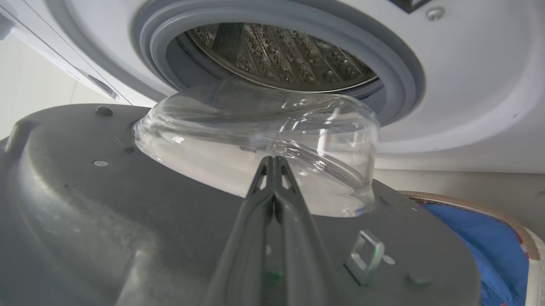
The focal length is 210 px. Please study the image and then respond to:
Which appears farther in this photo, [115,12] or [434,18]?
[115,12]

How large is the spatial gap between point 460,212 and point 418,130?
0.234 metres

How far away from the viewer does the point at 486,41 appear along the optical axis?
0.373 ft

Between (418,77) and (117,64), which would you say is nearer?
(418,77)

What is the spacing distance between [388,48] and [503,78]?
3.21 inches

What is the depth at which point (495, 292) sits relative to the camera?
0.970 feet

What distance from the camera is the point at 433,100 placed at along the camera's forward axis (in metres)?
0.194

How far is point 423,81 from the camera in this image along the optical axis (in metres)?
0.172

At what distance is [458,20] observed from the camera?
0.107 metres

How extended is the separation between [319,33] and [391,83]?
8.6cm

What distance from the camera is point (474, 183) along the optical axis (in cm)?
40.9

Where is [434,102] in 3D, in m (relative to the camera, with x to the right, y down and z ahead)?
(0.156, -0.046, 0.197)

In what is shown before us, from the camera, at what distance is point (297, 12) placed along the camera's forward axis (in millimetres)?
134

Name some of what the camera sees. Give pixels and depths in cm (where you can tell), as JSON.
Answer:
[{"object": "machine", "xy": [468, 106], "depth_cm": 18.5}, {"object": "door", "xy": [85, 203]}, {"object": "glass bowl", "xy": [255, 140]}, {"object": "metal latch hook", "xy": [365, 255]}, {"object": "steel drum", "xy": [280, 55]}]

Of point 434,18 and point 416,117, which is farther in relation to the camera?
point 416,117

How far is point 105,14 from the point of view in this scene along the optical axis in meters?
0.161

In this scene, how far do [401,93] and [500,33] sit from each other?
9.3 cm

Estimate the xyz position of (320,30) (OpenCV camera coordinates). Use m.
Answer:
(0.035, -0.082, 0.144)
